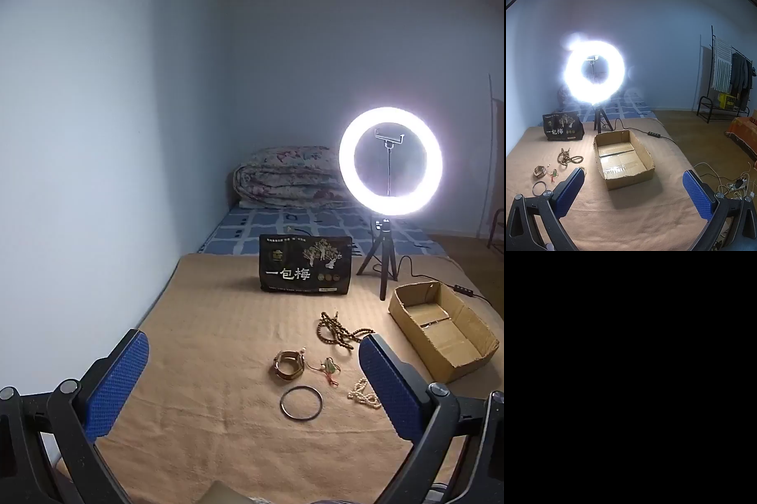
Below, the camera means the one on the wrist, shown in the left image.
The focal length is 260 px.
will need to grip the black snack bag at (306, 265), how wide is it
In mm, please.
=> 149 mm
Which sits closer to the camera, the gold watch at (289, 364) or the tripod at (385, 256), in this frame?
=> the gold watch
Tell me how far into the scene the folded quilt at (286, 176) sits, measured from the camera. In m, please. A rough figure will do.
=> 1.30 m
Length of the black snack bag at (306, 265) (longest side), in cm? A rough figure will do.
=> 24 cm
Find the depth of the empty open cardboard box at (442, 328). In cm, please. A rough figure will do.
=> 46 cm
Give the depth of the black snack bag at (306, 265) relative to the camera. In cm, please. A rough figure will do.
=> 64 cm
